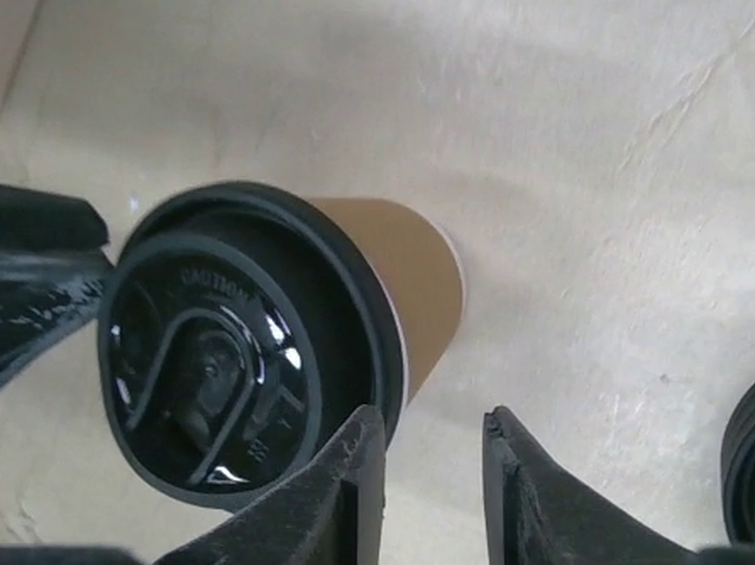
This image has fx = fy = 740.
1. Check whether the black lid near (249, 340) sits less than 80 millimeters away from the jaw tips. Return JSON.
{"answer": true}
